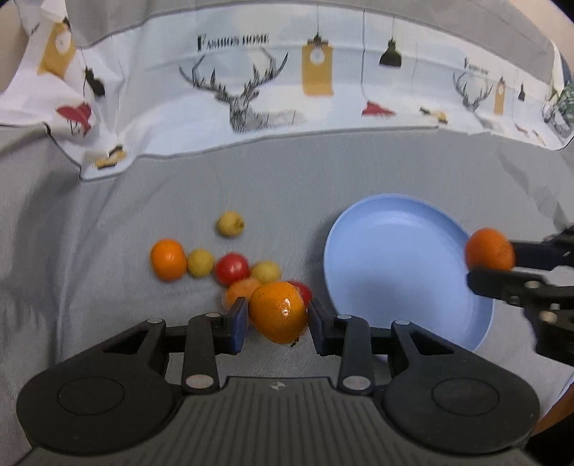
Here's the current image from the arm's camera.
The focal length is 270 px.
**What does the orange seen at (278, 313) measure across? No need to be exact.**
Around 31 mm, I'd say.

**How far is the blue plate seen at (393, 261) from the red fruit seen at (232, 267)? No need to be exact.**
That's roughly 167 mm.

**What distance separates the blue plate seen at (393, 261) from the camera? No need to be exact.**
The blue plate seen at (393, 261) sits about 266 mm away.

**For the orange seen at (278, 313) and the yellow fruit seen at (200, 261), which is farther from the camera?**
The yellow fruit is the farther one.

